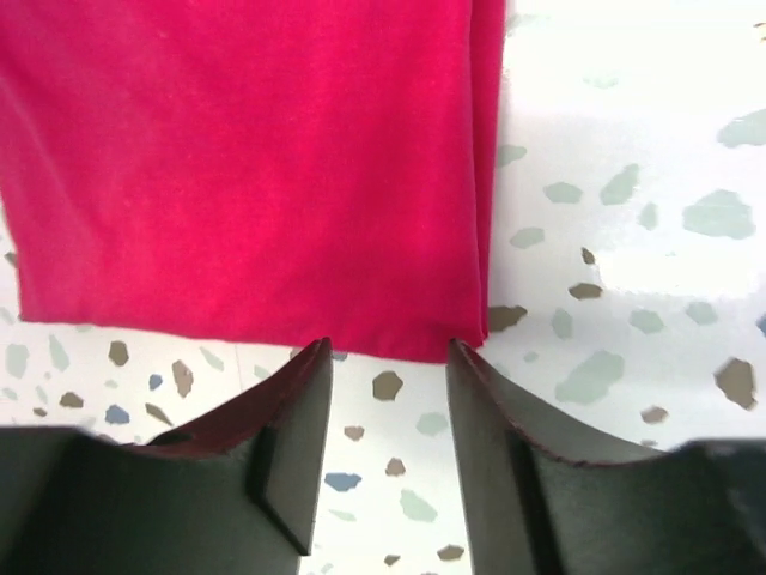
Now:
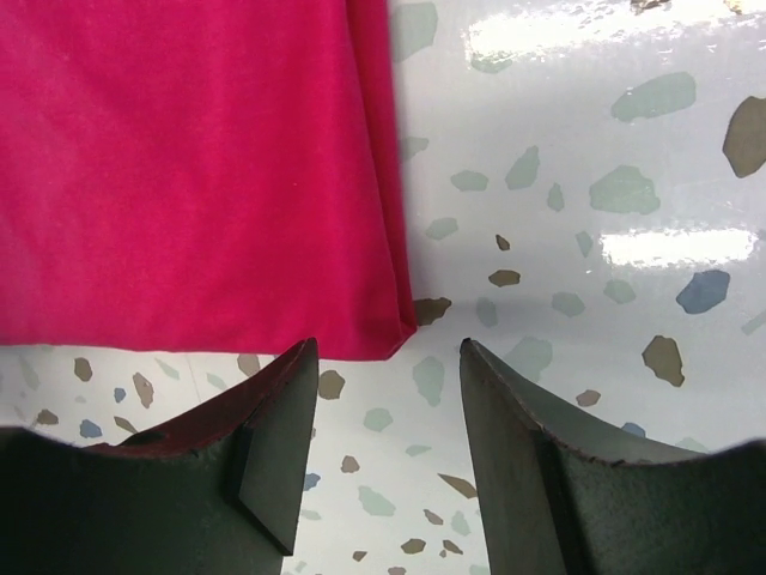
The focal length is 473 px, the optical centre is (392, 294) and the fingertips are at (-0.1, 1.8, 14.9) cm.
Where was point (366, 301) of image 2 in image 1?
[443, 305]
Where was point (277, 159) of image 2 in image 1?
[373, 156]
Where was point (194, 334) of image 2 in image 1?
[259, 326]
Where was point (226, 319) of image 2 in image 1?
[295, 313]
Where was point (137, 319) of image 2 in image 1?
[200, 306]
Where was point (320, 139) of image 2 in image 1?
[421, 139]
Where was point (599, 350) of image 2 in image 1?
[671, 368]
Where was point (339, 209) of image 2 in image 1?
[432, 210]
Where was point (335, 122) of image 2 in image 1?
[443, 124]
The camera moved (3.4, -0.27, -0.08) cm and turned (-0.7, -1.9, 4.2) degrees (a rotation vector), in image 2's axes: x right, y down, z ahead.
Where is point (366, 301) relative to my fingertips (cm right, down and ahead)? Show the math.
In image 1: (443, 305)
Lens distortion: small
Corrected for the turn = (443, 305) rotated by (0.7, 1.9, -4.2) degrees = (459, 295)
Disparity in x = 459 - 366 = 93 px
Pixels from centre = 459 - 392 = 67 px
Depth = (focal length · move right - pixels from centre · move ahead) / disparity = (473 · 3.4 - 67 · (-0.08)) / 93 = (1608.2 - (-5.36)) / 93 = 1613.56 / 93 = 17.4 cm
Right of the camera = (x - centre x) · depth / focal length = (366 - 392) · 17.4 / 473 = -1.0 cm
Down from the camera = (y - centre y) · depth / focal length = (301 - 294) · 17.4 / 473 = 0.3 cm
Offset = (right, down, depth) - fingertips = (-1.0, 0.3, 17.4) - (-0.1, 1.8, 14.9) = (-0.9, -1.5, 2.5) cm
Between the fingers? no
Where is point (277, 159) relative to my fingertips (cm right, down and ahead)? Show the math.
In image 1: (373, 156)
Lens distortion: small
Corrected for the turn = (373, 156) rotated by (0.7, 1.9, -4.2) degrees = (378, 151)
Disparity in x = 378 - 277 = 101 px
Pixels from centre = 378 - 392 = -14 px
Depth = (focal length · move right - pixels from centre · move ahead) / disparity = (473 · 3.4 - (-14) · (-0.08)) / 101 = (1608.2 - 1.12) / 101 = 1607.08 / 101 = 15.9 cm
Right of the camera = (x - centre x) · depth / focal length = (277 - 392) · 15.9 / 473 = -3.9 cm
Down from the camera = (y - centre y) · depth / focal length = (159 - 294) · 15.9 / 473 = -4.5 cm
Offset = (right, down, depth) - fingertips = (-3.9, -4.5, 15.9) - (-0.1, 1.8, 14.9) = (-3.8, -6.3, 1.0) cm
Between the fingers? no
